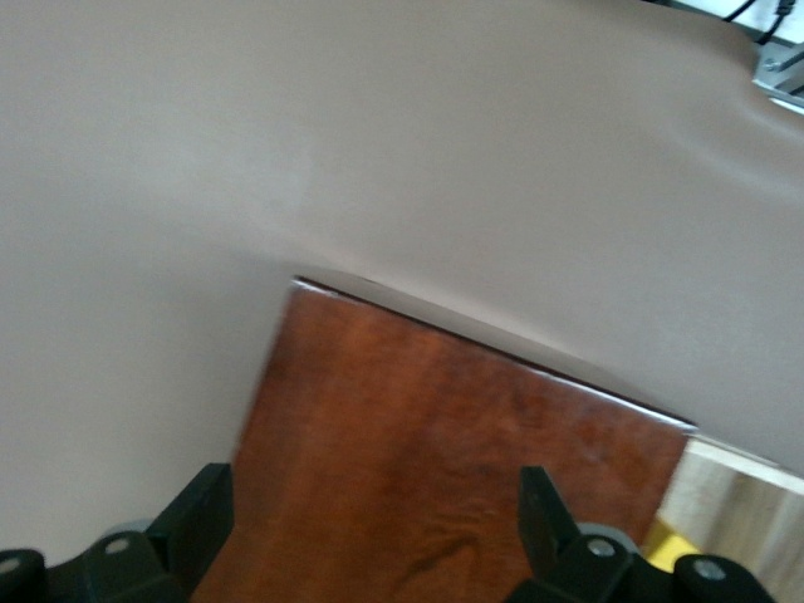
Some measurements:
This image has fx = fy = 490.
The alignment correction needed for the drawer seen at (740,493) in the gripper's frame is 27.3 cm to the right and 10.3 cm down.
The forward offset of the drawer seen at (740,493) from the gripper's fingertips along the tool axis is 20.8 cm.
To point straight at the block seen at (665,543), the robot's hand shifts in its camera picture down.
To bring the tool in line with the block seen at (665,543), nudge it right.
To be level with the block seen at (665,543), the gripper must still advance 18.5 cm.
